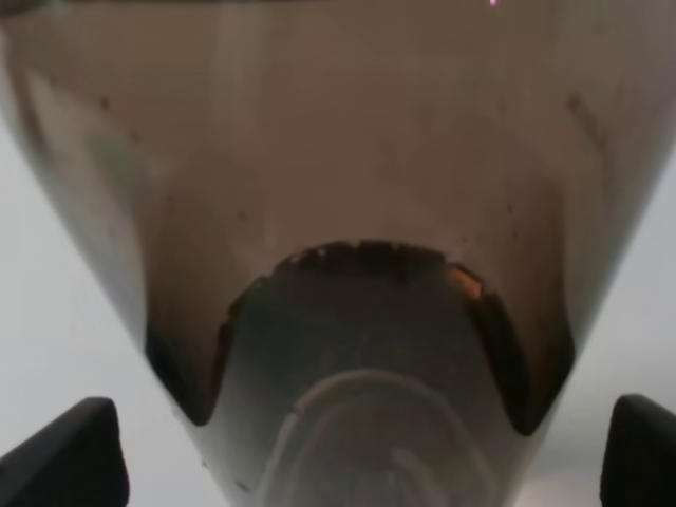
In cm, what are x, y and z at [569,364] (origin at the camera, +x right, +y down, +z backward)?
(7.5, 3.6, -21.2)

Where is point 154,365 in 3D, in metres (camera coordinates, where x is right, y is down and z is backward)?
(-0.063, 0.037, -0.219)

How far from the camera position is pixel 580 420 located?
0.654ft

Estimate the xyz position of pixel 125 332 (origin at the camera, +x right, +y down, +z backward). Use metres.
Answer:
(-0.075, 0.027, -0.226)

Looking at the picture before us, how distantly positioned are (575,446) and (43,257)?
20.0 centimetres

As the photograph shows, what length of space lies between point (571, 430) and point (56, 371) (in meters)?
0.167

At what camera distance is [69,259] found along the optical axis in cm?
24.8

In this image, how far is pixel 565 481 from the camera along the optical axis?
18.8 centimetres

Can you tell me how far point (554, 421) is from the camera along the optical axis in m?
0.200

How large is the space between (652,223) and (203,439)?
18.2 centimetres

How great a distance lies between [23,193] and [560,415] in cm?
22.5

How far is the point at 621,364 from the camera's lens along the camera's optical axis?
210 millimetres

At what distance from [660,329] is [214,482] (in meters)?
0.153

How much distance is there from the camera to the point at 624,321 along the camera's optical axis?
8.69 inches

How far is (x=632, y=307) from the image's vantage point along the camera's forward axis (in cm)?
22.4

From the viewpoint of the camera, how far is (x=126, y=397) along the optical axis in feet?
0.690

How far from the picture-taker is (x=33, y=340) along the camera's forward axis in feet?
0.739
